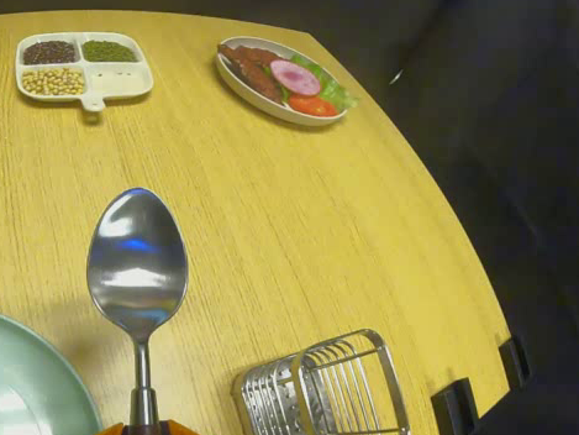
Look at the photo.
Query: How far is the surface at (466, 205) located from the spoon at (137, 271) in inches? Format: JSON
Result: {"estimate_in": 29.7}
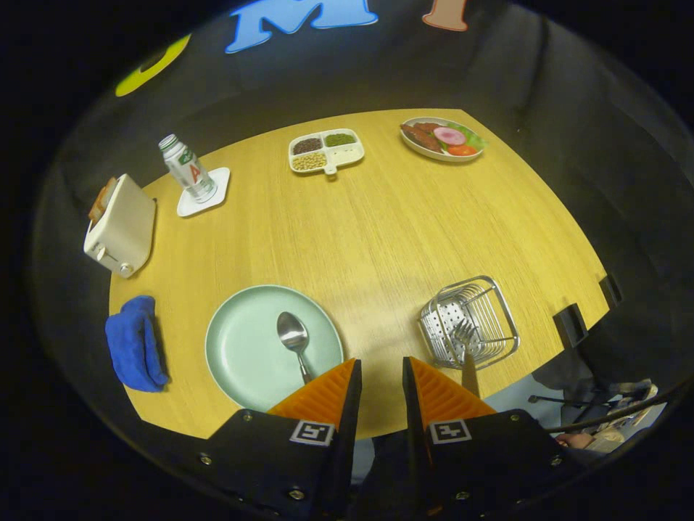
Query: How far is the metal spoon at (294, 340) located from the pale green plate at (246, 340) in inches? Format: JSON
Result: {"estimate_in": 2.8}
